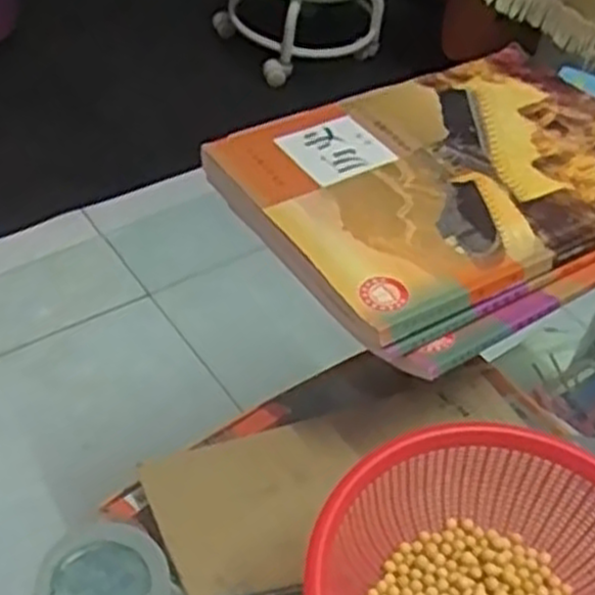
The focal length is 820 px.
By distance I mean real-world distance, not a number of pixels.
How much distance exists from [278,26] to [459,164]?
907mm

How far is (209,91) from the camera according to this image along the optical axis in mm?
1453

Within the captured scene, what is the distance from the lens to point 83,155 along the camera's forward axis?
4.632 ft

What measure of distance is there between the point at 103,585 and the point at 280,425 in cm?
18.1

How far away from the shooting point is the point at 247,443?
513 mm

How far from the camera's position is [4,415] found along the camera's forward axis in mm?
987

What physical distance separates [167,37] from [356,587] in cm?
119.1

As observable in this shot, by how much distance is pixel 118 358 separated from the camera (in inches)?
41.53

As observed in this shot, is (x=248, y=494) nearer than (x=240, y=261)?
Yes

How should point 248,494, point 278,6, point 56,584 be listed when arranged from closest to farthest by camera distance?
1. point 56,584
2. point 248,494
3. point 278,6

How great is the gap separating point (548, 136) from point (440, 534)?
32.5 cm

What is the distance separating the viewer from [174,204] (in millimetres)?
1172

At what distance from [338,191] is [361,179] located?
0.020 meters

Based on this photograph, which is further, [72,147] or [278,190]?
[72,147]

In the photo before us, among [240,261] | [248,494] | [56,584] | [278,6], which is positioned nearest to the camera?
[56,584]

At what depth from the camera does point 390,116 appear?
24.42 inches

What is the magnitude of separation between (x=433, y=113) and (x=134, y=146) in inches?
35.58

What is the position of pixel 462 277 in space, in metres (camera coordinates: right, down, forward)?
(0.098, -0.012, 0.488)

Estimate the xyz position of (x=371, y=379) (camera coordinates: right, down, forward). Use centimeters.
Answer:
(5.2, 5.7, 57.0)

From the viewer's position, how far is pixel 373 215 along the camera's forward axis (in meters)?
0.527

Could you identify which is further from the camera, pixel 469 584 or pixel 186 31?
pixel 186 31

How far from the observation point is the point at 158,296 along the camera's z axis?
1124mm

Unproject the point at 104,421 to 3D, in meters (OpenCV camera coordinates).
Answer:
(-0.237, 0.153, 1.005)
